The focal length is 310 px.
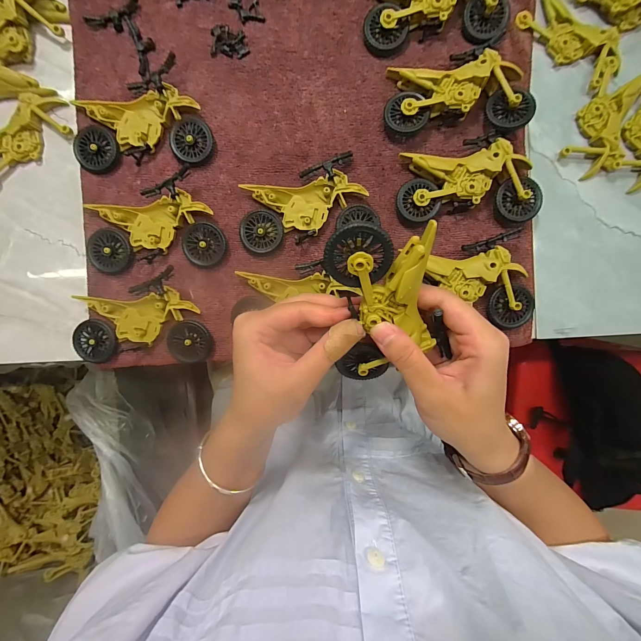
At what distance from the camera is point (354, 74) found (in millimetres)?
268

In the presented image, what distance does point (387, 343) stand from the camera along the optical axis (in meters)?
0.190

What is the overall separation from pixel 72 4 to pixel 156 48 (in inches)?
3.02

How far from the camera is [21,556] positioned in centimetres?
56.1

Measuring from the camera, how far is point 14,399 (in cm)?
56.5

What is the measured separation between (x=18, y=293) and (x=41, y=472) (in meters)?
0.525

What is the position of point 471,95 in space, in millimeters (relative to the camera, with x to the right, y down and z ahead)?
(123, -183, 251)

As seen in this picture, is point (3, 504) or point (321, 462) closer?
point (321, 462)

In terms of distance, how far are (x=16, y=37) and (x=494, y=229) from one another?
1.423 feet

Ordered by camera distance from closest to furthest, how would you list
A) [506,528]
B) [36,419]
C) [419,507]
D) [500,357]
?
[500,357] < [506,528] < [419,507] < [36,419]

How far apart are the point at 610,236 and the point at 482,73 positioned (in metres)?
0.181

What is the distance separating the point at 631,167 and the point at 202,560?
1.541ft

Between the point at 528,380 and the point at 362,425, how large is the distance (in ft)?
1.343

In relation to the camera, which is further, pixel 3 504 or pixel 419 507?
pixel 3 504

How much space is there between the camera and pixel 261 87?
10.58 inches

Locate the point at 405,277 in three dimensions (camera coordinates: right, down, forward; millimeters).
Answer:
(46, -24, 170)

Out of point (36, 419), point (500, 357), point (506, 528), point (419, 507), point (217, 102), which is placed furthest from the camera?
point (36, 419)

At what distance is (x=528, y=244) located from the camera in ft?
0.898

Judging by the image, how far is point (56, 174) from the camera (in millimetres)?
277

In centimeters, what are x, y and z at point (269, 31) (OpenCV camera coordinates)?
(-4.4, -24.8, 26.6)

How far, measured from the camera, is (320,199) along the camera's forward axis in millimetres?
271

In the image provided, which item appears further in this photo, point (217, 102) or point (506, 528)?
point (217, 102)

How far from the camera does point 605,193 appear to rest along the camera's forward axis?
10.83 inches
